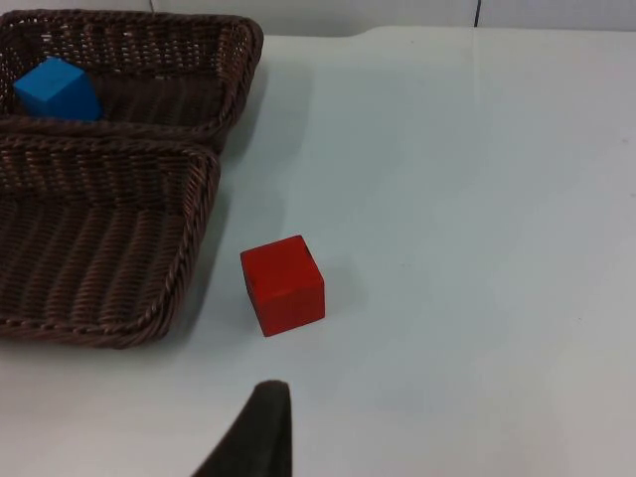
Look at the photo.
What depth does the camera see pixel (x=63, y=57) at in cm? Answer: 66.6cm.
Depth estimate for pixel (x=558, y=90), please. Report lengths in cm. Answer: 63.8cm.
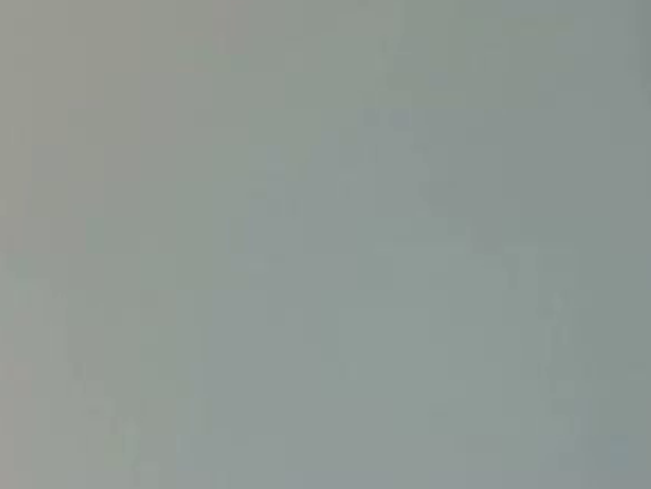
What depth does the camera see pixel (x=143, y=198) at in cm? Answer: 59.4cm.
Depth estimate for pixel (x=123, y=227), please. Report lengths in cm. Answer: 58.3cm.
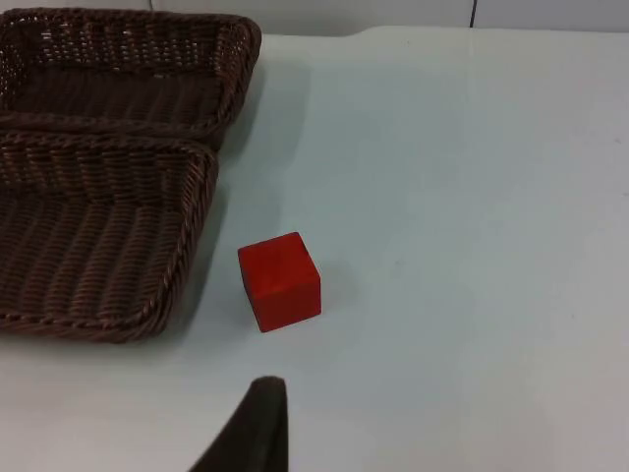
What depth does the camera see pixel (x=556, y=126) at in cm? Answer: 60.1cm.
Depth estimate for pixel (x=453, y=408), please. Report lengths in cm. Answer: 41.3cm.
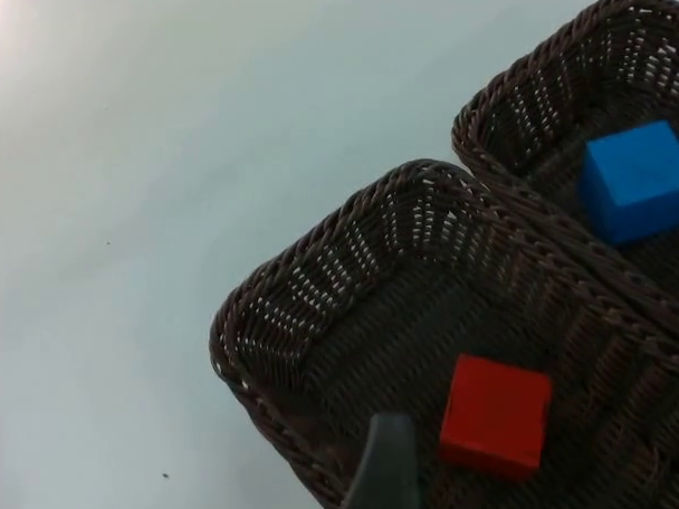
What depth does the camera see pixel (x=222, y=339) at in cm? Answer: 39.0cm.
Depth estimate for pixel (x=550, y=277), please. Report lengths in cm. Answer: 39.1cm.
